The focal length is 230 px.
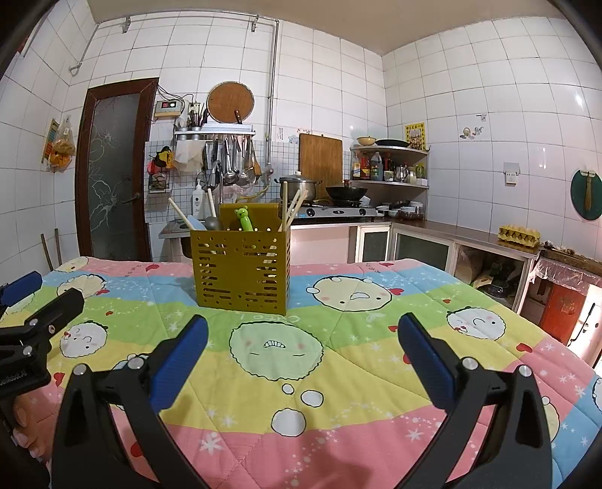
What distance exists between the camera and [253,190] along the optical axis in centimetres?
169.5

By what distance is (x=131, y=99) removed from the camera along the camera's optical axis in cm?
112.8

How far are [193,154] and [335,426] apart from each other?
5.240ft

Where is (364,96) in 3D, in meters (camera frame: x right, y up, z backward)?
(0.668, 1.592, -2.013)

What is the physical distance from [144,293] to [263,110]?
1.728 meters

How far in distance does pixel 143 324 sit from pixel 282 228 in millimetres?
269

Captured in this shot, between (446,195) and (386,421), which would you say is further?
(446,195)

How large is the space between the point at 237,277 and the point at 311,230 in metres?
1.101

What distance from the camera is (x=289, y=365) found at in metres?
0.234

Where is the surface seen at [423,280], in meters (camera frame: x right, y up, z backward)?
(0.256, -0.071, -0.437)

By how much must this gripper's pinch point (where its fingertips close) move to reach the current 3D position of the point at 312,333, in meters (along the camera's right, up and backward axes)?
(0.013, -0.079, -0.167)

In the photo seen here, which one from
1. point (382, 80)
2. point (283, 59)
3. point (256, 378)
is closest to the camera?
point (256, 378)

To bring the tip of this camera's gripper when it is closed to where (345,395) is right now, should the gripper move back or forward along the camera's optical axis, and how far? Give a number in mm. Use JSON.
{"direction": "forward", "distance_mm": 58}

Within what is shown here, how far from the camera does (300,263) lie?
144.8cm

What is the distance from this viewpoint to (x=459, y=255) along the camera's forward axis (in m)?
1.195

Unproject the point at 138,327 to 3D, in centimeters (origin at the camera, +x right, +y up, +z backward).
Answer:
(-24.2, -11.9, -26.7)

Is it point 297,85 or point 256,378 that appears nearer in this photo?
point 256,378

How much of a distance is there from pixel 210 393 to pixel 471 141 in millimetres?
2190

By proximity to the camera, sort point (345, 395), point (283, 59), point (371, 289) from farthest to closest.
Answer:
point (283, 59)
point (371, 289)
point (345, 395)

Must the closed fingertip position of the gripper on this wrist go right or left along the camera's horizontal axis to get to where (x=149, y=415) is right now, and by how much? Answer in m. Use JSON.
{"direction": "left", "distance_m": 0.043}

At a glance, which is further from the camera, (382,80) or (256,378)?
(382,80)

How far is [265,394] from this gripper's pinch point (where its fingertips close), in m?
0.126

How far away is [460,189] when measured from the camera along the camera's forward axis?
159.3 centimetres

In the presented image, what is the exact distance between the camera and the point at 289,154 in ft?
5.911

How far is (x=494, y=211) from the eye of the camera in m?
1.331

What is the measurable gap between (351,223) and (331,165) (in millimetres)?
762

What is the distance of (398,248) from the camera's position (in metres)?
1.639
